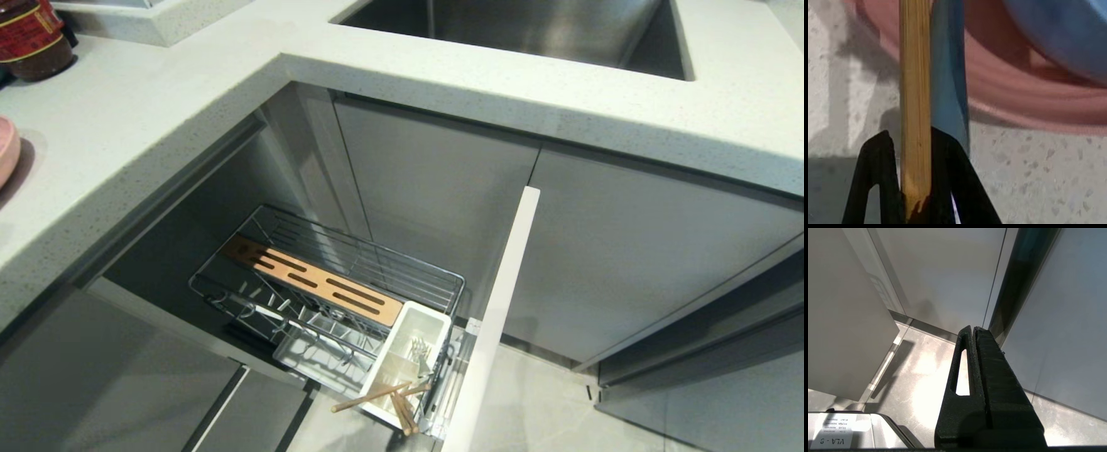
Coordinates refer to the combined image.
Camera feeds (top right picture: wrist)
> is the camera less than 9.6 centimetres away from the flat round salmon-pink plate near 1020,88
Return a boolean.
False
